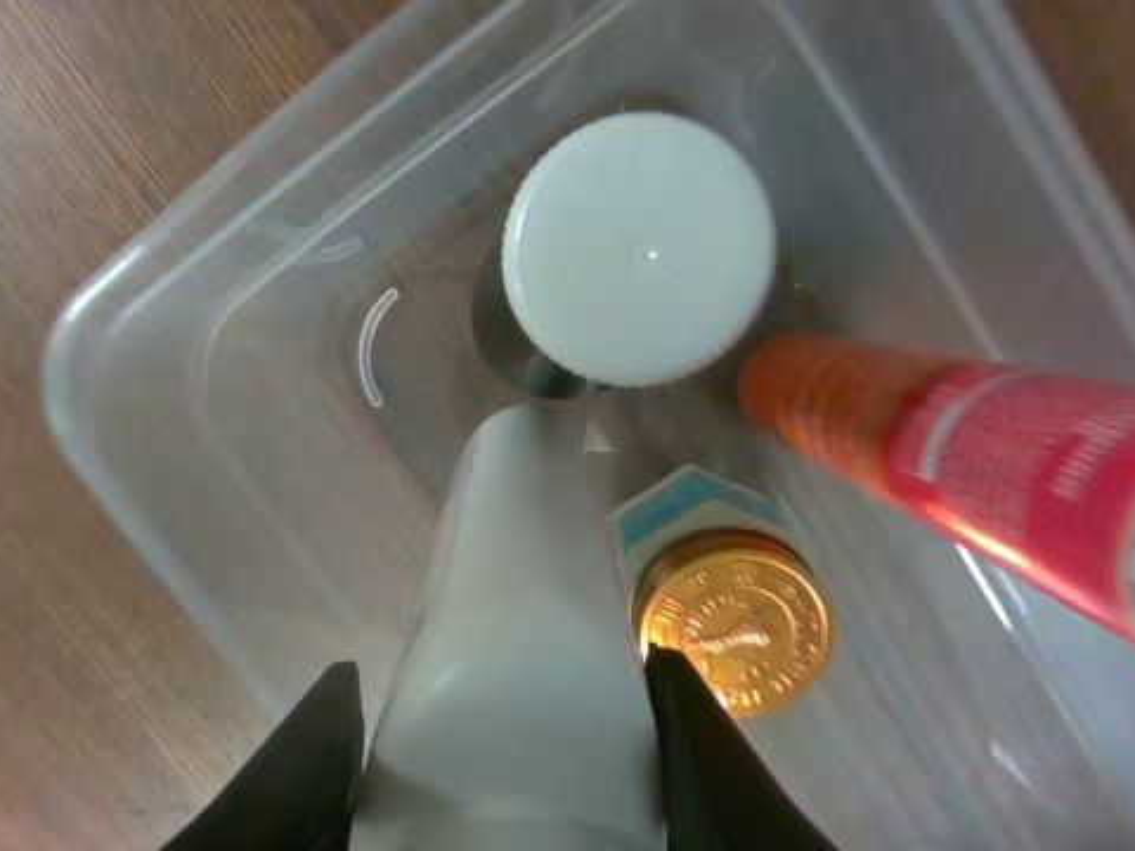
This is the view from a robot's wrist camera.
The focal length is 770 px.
Operator: If a scanner read this picture from top to bottom, which of the white round cap at column 639, row 228 or the gold lid would get scanned last?
1: the gold lid
2: the white round cap
Robot: 1
Operator: If the arm drove the camera straight at either of the white round cap at column 639, row 228 or the gold lid at the same speed, which would leave more time to stop before impact?
1: the gold lid
2: the white round cap
Robot: 1
Operator: A person stands in front of the camera, facing it. Which of their hands, right or left, is farther from the container at column 275, row 391?
1: left
2: right
Robot: 1
